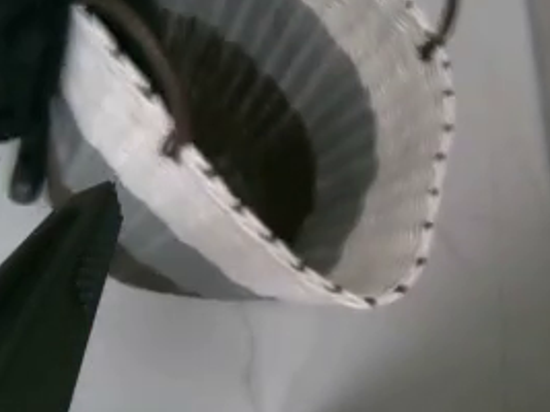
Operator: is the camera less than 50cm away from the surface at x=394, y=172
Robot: No.
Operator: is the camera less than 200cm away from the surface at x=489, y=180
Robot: Yes.
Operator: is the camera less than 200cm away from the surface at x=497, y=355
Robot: Yes.
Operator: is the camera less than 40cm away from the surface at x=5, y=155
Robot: No.
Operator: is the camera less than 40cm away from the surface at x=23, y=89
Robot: No.
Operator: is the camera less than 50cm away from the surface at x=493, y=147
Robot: No.
